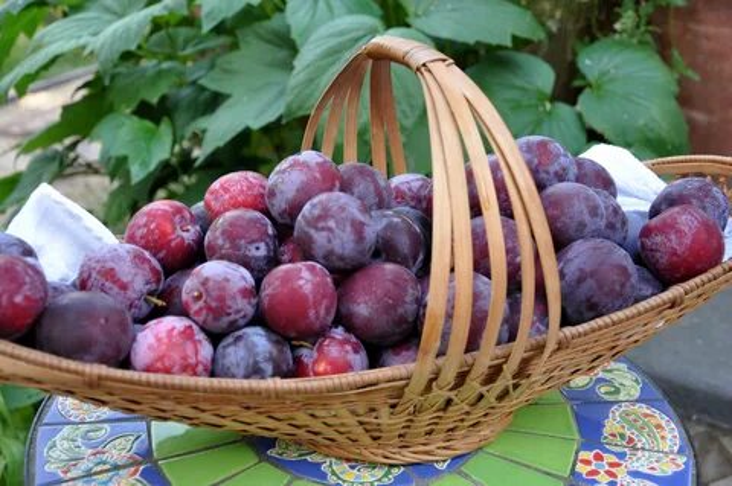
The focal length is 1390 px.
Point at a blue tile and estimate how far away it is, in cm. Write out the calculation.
Position in the image: (632, 425)
Opposite edges: (575, 416), (685, 436)
Span in pixels = sqrt((685 - 575)^2 + (436 - 416)^2) = 112 px
Physical span ≈ 6.6 cm
Depth = focal length * physical span / span in pixels = 1390 * 6.6 / 112 = 81.9 cm
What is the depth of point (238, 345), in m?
0.686
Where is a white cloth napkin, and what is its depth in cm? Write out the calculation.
Position in the image: (58, 232)
Opposite edges: (26, 203), (83, 255)
Span in pixels = sqrt((83 - 26)^2 + (255 - 203)^2) = 77 px
Physical span ≈ 4.2 cm
Depth = focal length * physical span / span in pixels = 1390 * 4.2 / 77 = 75.8 cm
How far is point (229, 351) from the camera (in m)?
0.686
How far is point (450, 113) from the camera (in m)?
0.678
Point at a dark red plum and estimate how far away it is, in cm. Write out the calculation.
Position in the image: (86, 328)
Opposite edges: (38, 322), (133, 334)
Span in pixels = sqrt((133 - 38)^2 + (334 - 322)^2) = 96 px
Physical span ≈ 4.6 cm
Depth = focal length * physical span / span in pixels = 1390 * 4.6 / 96 = 66.6 cm
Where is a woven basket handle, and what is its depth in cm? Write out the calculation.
Position in the image: (449, 209)
Opposite edges: (385, 35), (510, 392)
Span in pixels = sqrt((510 - 385)^2 + (392 - 35)^2) = 378 px
Physical span ≈ 18.2 cm
Depth = focal length * physical span / span in pixels = 1390 * 18.2 / 378 = 66.9 cm
